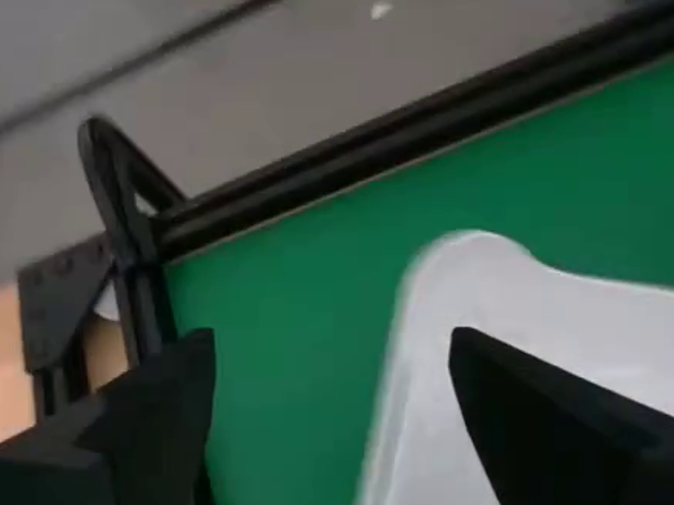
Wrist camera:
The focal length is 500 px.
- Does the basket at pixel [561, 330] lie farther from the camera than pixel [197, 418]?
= yep
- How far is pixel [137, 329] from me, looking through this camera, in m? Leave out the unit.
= 0.235
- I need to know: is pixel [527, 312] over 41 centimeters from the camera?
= nope
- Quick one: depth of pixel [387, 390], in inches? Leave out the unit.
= 8.6
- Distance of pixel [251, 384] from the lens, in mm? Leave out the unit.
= 231
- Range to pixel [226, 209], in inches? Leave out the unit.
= 10.0
